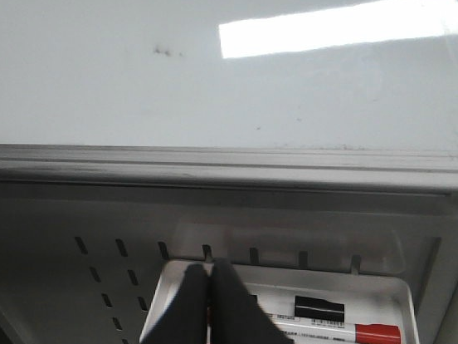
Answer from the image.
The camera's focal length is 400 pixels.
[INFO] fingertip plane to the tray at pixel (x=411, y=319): 14.6cm
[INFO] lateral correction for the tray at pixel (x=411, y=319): right
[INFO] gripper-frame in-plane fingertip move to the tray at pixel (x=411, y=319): 14.9cm right / 12.9cm down
